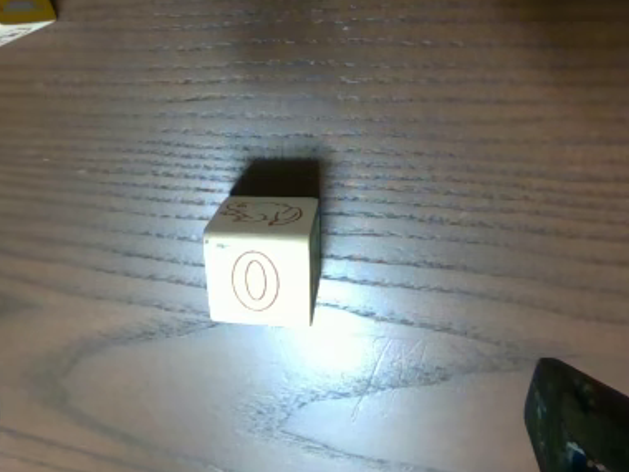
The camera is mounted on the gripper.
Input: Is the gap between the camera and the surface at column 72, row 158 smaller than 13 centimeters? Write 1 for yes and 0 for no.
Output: 0
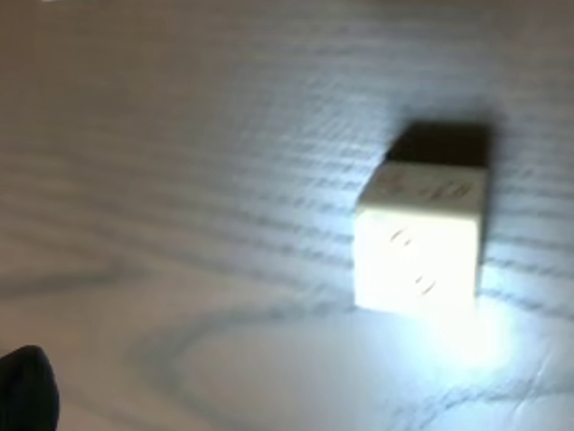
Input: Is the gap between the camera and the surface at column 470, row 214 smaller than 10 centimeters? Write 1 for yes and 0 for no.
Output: 0
